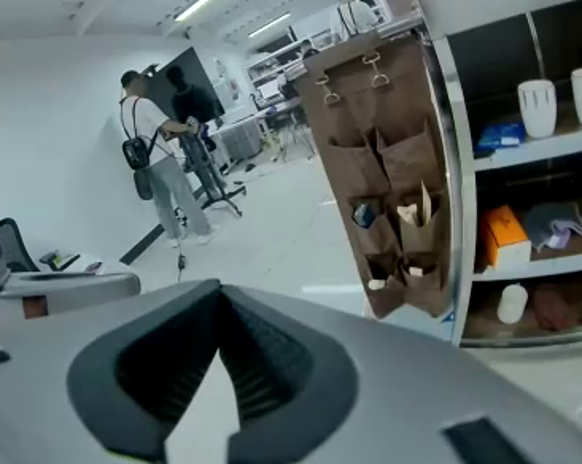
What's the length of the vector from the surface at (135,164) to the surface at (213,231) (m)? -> 0.943
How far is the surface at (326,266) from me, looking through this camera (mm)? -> 1454
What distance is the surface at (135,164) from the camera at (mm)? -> 1631
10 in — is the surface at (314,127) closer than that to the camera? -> no
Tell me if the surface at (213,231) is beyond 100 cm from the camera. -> yes
